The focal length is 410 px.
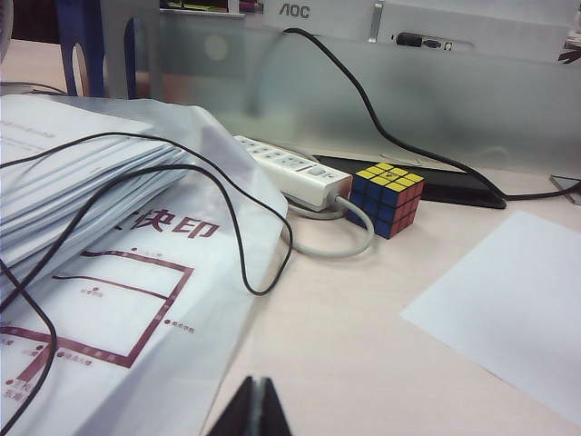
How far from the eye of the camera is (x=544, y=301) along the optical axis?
37.9 centimetres

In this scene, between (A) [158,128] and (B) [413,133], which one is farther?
(B) [413,133]

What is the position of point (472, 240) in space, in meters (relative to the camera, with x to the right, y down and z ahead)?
(0.194, 0.024, 0.461)

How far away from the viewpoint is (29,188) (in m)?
0.299

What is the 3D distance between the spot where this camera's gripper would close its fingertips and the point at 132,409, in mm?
178

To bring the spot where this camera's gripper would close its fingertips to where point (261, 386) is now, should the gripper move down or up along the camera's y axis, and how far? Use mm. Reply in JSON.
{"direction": "down", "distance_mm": 72}

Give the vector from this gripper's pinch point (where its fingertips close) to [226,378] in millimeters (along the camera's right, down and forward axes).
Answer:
(-38, 68, 180)

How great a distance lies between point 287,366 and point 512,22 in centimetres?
67.7

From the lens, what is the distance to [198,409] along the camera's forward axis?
0.250m

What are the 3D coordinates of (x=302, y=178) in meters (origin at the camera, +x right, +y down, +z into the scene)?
(0.005, -0.046, 0.461)

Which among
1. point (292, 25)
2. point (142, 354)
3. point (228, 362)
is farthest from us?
point (292, 25)

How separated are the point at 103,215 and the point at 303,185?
20.9 centimetres

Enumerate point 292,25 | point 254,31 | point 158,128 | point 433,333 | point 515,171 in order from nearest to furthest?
point 433,333 → point 158,128 → point 254,31 → point 515,171 → point 292,25

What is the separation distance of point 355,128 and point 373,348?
0.421m

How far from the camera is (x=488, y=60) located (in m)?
0.586

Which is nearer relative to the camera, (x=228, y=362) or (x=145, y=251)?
(x=228, y=362)

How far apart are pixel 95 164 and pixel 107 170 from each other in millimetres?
11

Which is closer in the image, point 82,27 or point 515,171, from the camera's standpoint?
point 82,27

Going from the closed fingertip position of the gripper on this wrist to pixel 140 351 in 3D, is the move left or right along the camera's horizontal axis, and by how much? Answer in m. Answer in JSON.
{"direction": "left", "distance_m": 0.089}

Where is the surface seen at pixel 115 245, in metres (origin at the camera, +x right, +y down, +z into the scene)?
(-0.147, 0.022, 0.334)

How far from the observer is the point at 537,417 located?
10.69 inches

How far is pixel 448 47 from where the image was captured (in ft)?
2.346

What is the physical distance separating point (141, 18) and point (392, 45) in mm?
341

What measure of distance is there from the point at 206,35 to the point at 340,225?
1.167ft

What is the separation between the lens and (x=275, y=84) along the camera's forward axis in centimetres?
62.8

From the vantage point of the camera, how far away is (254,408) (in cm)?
9.0

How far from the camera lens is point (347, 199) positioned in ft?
1.575
